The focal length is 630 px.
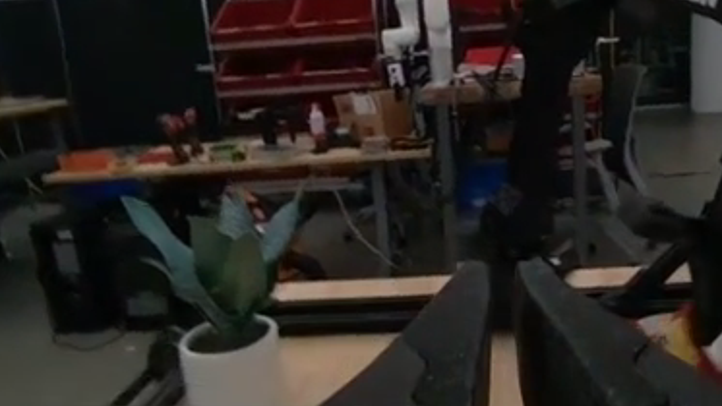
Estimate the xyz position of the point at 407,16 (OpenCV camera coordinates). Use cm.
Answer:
(20.5, -80.3, 267.4)

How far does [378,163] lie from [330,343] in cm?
211.2

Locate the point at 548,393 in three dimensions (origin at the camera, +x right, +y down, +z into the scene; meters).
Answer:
(0.025, 0.026, 0.082)

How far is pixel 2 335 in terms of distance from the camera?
131.41 inches

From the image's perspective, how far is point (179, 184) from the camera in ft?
10.244

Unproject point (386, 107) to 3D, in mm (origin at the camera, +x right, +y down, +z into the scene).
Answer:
(133, -474, 3104)

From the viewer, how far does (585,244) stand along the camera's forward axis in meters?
2.859

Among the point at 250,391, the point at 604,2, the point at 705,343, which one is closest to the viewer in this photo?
the point at 705,343

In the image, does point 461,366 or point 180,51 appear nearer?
point 461,366

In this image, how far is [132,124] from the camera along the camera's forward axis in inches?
160.99

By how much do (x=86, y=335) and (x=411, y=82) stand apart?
1.960 metres

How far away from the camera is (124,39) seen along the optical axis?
4.076 metres

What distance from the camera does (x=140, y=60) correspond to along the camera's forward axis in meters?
4.063

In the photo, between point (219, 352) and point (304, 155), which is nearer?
point (219, 352)

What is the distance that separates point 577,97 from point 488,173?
529 mm

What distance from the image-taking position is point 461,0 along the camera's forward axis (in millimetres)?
3545

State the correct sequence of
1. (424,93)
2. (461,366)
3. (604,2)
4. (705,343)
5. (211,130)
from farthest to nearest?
(211,130), (424,93), (604,2), (705,343), (461,366)

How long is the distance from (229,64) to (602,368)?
4058 millimetres

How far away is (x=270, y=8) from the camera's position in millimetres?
3890

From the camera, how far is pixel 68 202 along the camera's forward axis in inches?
130.52

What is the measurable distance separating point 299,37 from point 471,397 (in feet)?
12.941

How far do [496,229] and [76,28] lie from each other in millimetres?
4058

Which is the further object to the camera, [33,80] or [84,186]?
[33,80]
